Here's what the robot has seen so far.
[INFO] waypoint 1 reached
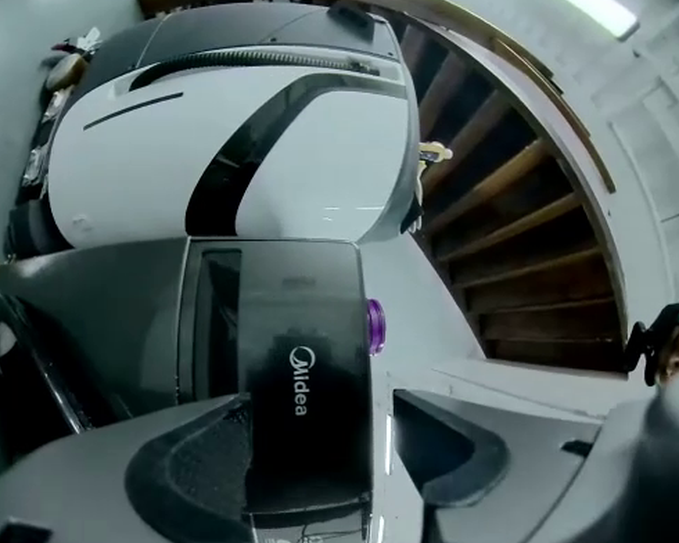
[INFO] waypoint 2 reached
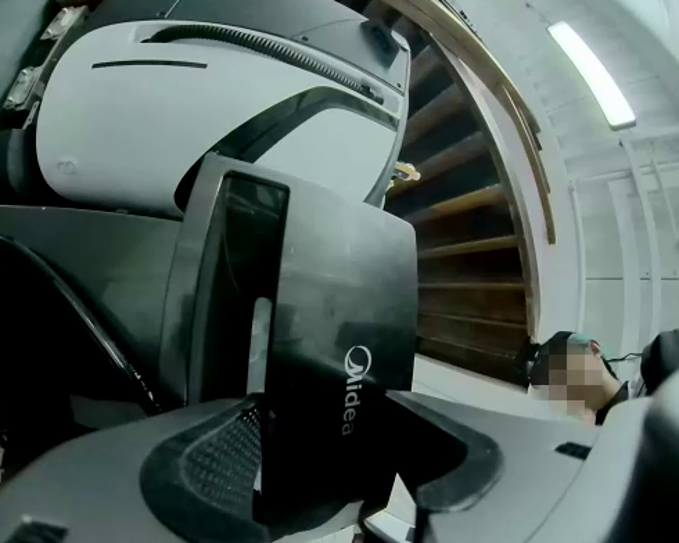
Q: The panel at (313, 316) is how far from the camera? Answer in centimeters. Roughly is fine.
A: 9 centimetres
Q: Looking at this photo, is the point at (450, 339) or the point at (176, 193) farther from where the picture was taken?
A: the point at (450, 339)
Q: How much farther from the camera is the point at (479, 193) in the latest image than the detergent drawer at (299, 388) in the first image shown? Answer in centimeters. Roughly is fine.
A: 90 centimetres
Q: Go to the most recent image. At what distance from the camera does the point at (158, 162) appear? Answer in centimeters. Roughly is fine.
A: 29 centimetres
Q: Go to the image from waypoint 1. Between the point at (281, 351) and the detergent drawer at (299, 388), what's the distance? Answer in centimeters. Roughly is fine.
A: 3 centimetres
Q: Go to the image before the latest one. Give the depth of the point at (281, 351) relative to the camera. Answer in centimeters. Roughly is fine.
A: 13 centimetres
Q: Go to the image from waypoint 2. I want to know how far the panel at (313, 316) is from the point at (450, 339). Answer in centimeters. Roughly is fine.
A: 189 centimetres
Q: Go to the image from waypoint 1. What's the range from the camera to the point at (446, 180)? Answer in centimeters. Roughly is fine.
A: 133 centimetres
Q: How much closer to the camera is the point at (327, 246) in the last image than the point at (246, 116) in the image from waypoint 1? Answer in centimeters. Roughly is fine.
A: 20 centimetres
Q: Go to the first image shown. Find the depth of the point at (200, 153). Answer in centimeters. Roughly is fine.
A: 28 centimetres
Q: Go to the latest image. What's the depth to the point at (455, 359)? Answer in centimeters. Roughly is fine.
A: 163 centimetres
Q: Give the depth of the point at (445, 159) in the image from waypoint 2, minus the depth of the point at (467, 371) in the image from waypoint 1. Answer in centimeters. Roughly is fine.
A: -60 centimetres
